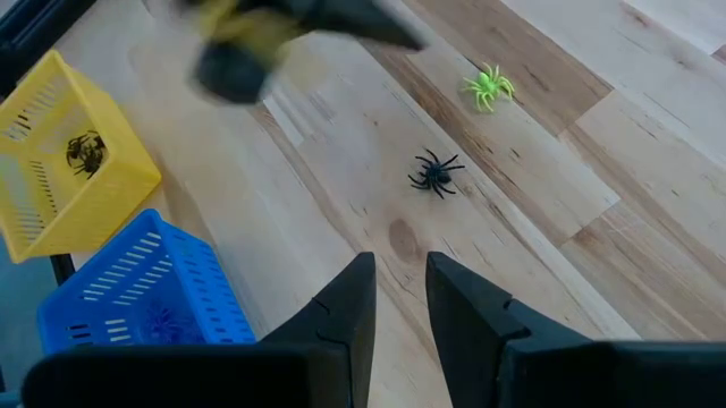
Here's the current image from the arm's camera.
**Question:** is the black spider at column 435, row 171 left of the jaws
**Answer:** No

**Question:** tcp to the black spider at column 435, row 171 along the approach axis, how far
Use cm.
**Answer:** It's 13.3 cm.

